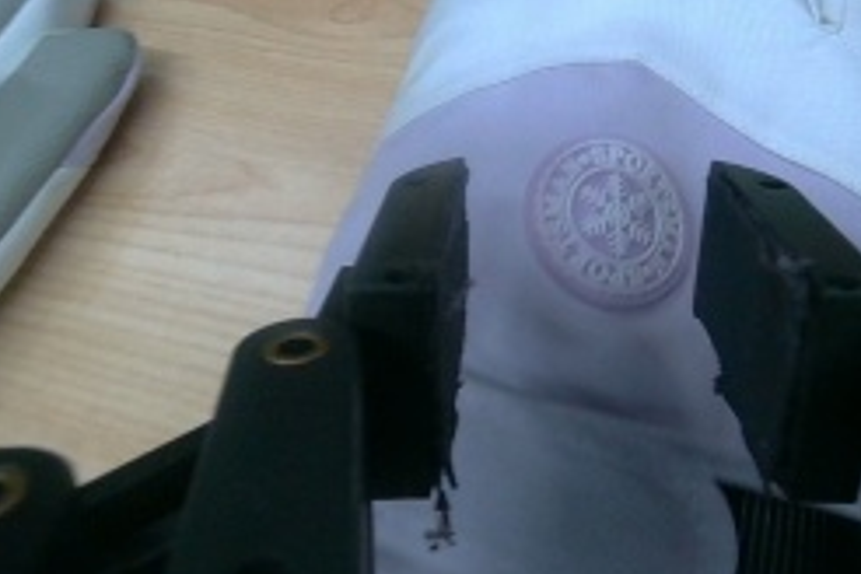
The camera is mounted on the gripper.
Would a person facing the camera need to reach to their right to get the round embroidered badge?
No.
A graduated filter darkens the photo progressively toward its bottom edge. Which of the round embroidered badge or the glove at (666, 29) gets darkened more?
The round embroidered badge.
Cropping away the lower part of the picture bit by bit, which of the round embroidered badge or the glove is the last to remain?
The glove.
